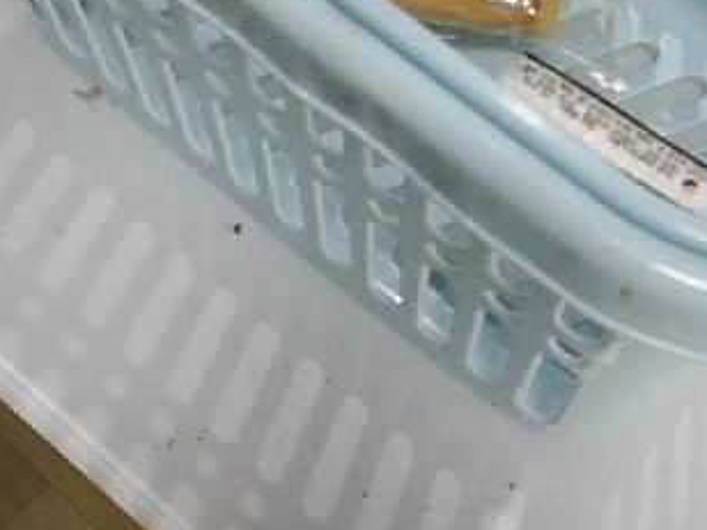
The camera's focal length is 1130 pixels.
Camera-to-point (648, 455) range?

The camera sees point (648, 455) at a depth of 360 mm.

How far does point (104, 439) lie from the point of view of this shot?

In this image, the depth of point (104, 439) is roughly 357 mm.

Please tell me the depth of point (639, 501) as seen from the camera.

Point (639, 501) appears at a camera distance of 354 mm.

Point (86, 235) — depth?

Point (86, 235) sits 386 mm from the camera.

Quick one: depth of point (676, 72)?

Measured from the camera, point (676, 72) is 414 mm away.

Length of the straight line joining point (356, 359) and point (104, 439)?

The direct distance between point (356, 359) and point (104, 439) works out to 85 mm.

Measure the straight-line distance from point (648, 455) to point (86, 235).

The estimated distance from point (86, 235) to point (648, 455) is 200 mm.

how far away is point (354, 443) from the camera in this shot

The distance from the camera to point (354, 443) comes out to 358 mm.

